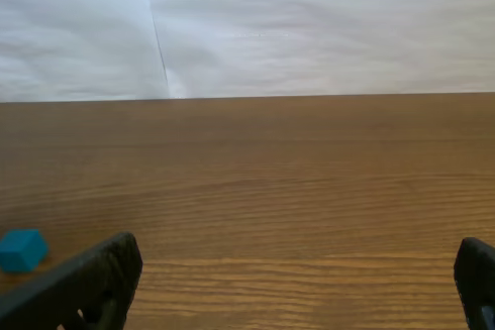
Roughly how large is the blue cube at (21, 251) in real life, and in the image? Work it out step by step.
True size ≈ 4.0 cm
Opposite edges: (5, 235), (36, 266)
Size in pixels = √((36 − 5)² + (266 − 235)²) = 44 px
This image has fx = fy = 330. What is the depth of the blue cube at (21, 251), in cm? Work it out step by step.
Distance = focal length × true size / size in pixels = 330 × 4.0 / 44 = 30.0 cm
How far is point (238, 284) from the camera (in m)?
0.291
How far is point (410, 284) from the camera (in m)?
0.289
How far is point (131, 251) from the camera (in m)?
0.094
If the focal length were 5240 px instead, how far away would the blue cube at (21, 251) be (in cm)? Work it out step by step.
Distance = focal length × true size / size in pixels = 5240 × 4.0 / 44 = 476.4 cm
